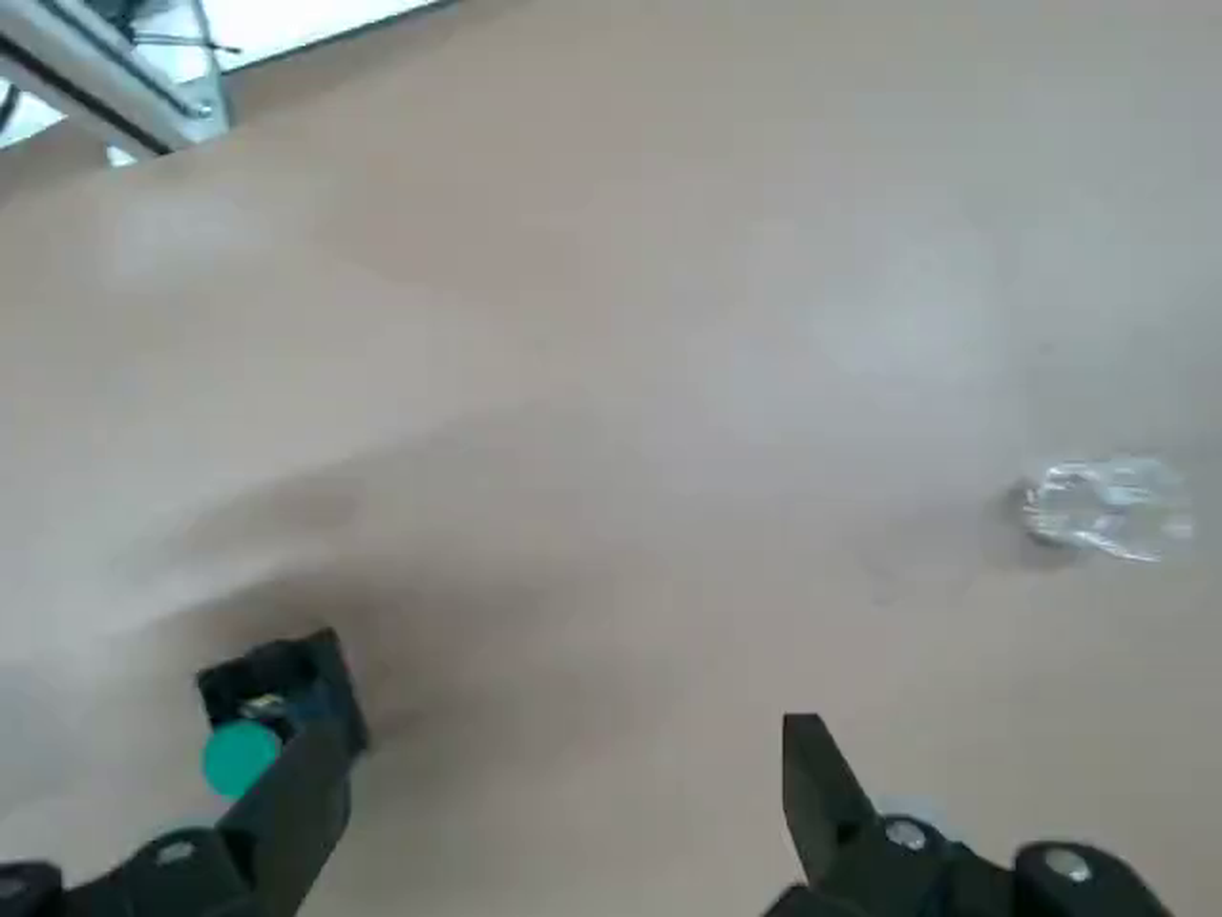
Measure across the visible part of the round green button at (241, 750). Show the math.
Real size ≈ 3.9 cm
Opposite edges: (208, 783), (265, 727)
Size in pixels = √((265 - 208)² + (783 - 727)²) = 80 px
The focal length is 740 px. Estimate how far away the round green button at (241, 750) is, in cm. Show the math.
Depth = focal length × real size / size in pixels = 740 × 3.9 / 80 = 36.1 cm
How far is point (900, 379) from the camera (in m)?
0.429
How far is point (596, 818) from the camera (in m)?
0.433
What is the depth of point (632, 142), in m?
0.438
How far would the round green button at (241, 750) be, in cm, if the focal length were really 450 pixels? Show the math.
Depth = focal length × real size / size in pixels = 450 × 3.9 / 80 = 21.9 cm
